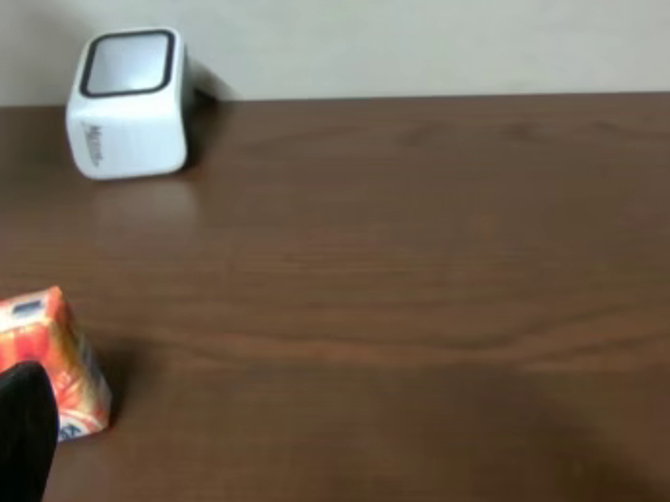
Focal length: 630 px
- If the orange packet located at [6, 332] slid sideways at a constant speed, which way, right or left, would get it out of the photo sooner?
- left
- Drag the orange packet located at [6, 332] horizontally toward the nearest side edge of the frame. Which of its sides is at the front, right or left?
- left
